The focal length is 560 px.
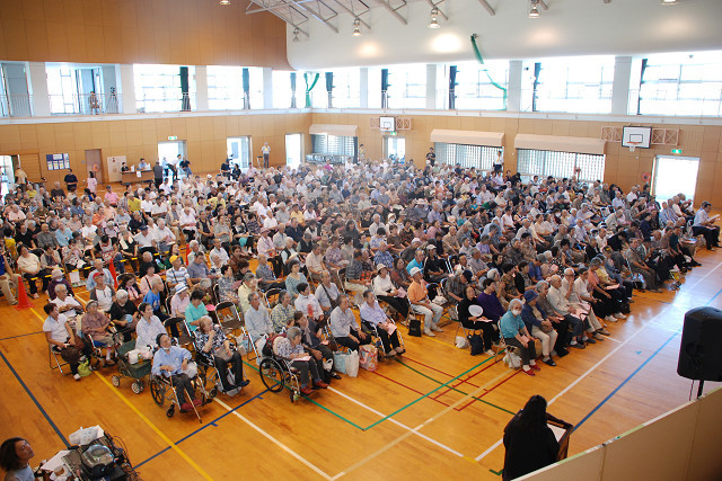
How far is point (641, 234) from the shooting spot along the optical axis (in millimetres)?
14883

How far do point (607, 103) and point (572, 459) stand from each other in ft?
76.2

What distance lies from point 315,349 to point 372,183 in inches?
540

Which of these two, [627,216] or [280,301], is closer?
[280,301]

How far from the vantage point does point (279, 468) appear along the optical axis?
6727mm

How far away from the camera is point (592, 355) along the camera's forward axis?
9.80 metres

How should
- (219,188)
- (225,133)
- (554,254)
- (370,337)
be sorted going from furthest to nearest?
(225,133) → (219,188) → (554,254) → (370,337)

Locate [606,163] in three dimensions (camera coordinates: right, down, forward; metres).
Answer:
(10.72, -3.35, 24.27)

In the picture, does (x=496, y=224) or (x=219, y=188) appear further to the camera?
(x=219, y=188)

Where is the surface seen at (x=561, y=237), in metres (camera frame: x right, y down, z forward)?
(4.88, -0.08, 13.54)

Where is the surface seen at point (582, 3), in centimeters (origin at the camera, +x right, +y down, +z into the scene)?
(856, -915, 2145)

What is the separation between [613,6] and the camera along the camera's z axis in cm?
2078

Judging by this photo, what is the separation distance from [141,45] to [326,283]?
23.0 metres

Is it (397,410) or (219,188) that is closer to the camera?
(397,410)

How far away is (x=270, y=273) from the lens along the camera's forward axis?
11578 millimetres

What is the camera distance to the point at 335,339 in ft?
30.2

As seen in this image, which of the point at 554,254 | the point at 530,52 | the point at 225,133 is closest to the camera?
the point at 554,254

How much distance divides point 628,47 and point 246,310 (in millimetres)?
18793

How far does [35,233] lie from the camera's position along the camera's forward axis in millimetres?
14406

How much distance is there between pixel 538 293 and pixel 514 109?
18746mm

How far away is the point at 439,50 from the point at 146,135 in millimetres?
15414

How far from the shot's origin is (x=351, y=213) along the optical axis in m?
17.9

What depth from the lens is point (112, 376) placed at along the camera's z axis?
8969mm
